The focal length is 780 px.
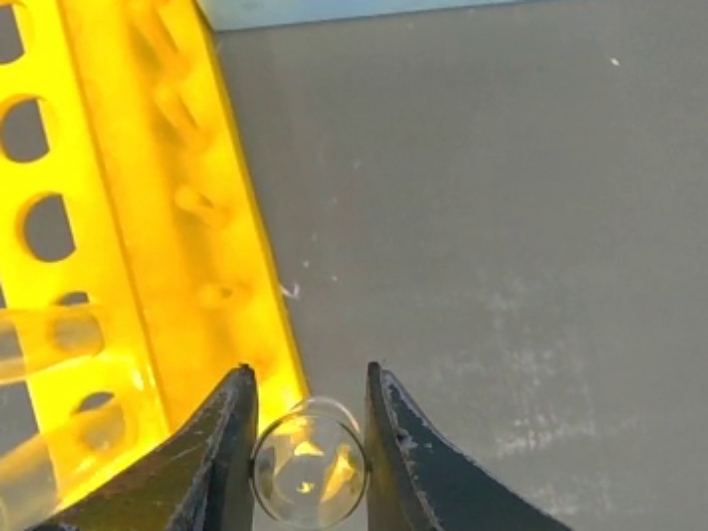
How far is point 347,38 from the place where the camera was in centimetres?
33.5

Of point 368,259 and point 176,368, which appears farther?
point 368,259

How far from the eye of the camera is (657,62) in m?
0.336

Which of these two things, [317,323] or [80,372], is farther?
[317,323]

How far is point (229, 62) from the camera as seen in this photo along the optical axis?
33.3 cm

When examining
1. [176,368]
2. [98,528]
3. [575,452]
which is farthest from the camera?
[575,452]

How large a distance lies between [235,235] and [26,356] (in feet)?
0.460

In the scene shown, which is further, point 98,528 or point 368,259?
point 368,259

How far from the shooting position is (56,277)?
0.236 meters

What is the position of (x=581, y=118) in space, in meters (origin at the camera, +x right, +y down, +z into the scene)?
(0.097, -0.062, 0.334)

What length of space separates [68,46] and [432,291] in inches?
6.68

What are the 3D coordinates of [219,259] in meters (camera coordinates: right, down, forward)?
(-0.054, -0.002, 0.312)

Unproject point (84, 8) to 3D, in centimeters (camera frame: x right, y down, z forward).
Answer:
(-11.0, -10.5, 31.7)

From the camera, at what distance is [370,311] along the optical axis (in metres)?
0.328

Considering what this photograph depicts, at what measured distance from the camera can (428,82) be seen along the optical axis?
0.334 m

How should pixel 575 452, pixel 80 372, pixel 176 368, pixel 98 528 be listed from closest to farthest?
pixel 98 528 < pixel 80 372 < pixel 176 368 < pixel 575 452

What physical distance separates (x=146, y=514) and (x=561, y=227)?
277 millimetres

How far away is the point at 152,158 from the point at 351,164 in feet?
0.270

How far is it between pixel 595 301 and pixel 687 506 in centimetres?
9.4

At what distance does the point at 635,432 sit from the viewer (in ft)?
1.073

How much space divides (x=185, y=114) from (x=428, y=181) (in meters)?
0.104

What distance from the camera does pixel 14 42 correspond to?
0.332m

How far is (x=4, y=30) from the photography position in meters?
0.332
